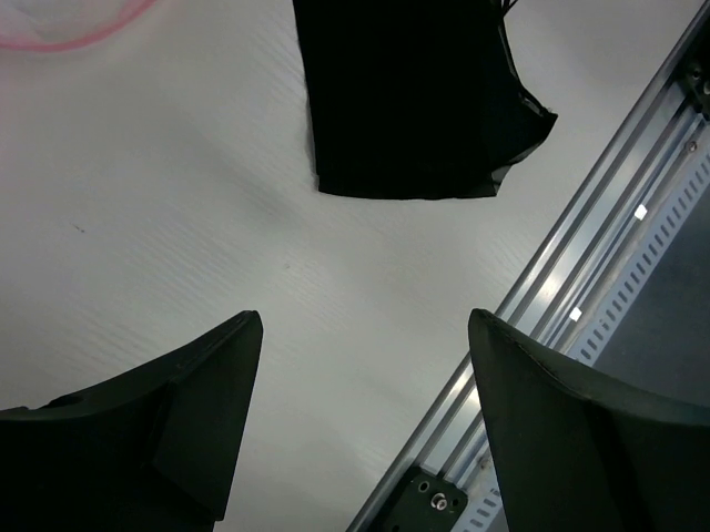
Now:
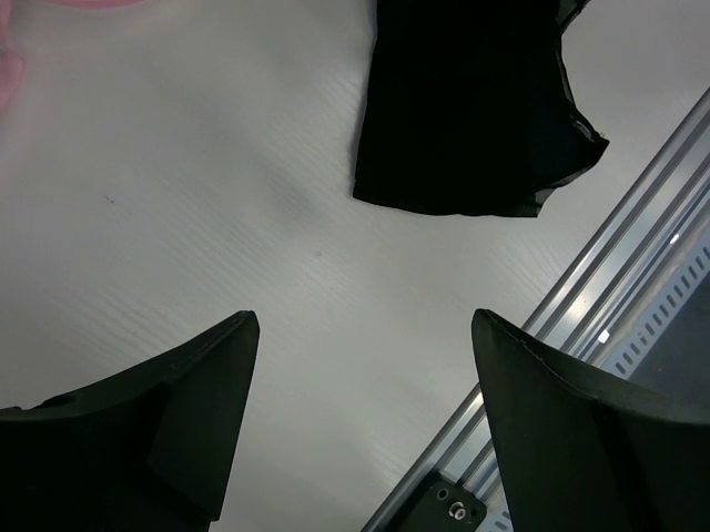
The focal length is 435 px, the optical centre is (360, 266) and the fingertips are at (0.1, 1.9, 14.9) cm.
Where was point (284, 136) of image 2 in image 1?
[244, 138]
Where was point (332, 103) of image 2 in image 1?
[282, 100]
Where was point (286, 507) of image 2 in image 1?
[273, 511]
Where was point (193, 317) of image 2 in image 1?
[167, 335]
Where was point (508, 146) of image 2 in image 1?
[461, 127]
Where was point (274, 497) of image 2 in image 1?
[261, 502]
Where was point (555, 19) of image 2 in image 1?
[491, 3]
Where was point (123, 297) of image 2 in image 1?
[99, 321]
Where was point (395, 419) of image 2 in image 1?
[374, 418]
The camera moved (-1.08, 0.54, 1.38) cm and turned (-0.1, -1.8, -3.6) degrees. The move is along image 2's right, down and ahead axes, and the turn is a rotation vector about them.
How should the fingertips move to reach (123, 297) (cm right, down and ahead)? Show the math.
Same point in image 1: (99, 321)
Lens distortion: small
With the camera's turn undone = (99, 321) rotated by (0.1, 1.8, 3.6) degrees = (114, 303)
Disparity in x = 114 − 123 = -9 px, too small to triangulate
Depth ≈ 23.4 cm
Right of the camera ≈ -12.9 cm
Down from the camera ≈ 1.7 cm
Offset = (right, down, depth) − fingertips = (-12.9, 1.7, 23.4) − (0.1, 1.9, 14.9) = (-13.0, -0.2, 8.5) cm
Between the fingers? no
